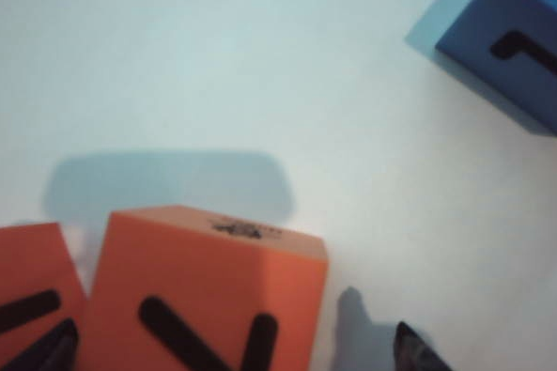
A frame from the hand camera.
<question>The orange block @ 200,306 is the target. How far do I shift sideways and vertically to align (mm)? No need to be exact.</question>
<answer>Left: 7 mm, then up: 6 mm</answer>
